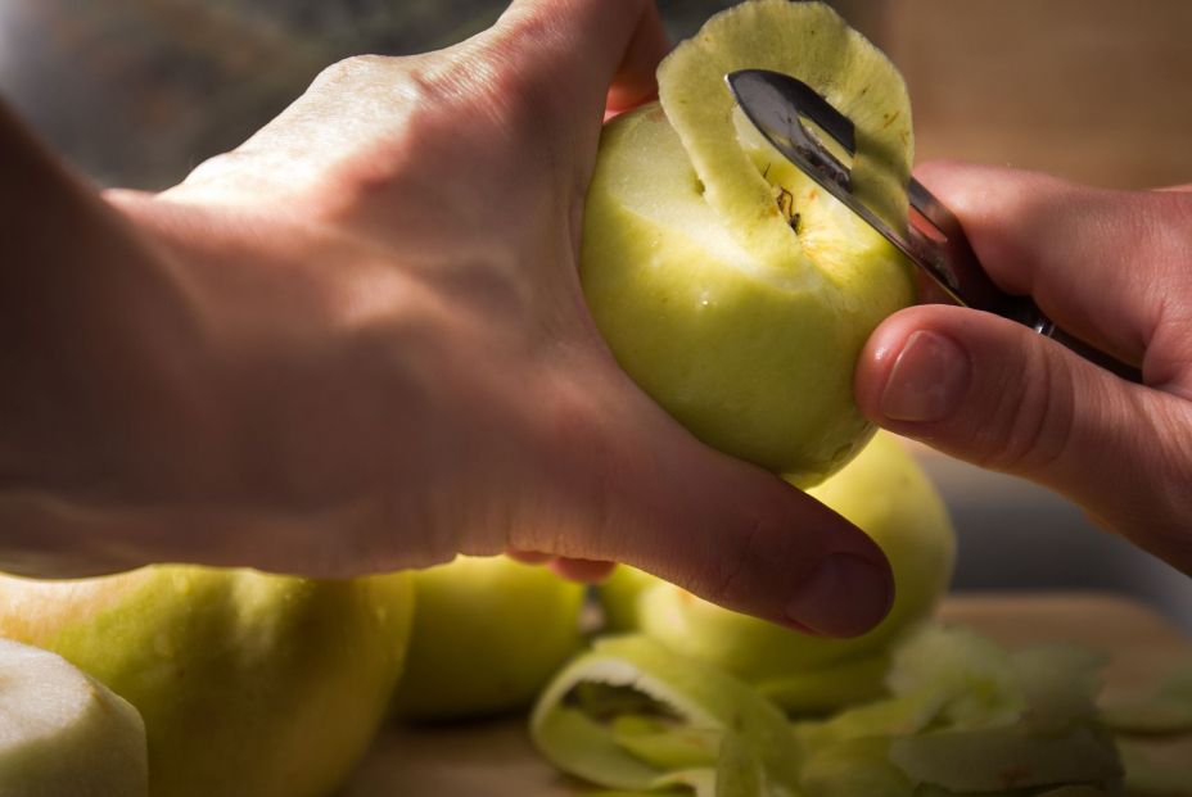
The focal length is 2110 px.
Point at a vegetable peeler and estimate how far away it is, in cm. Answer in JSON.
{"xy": [925, 216], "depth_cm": 42.4}
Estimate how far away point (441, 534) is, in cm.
36.2
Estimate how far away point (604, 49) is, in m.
0.403
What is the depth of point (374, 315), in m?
0.340
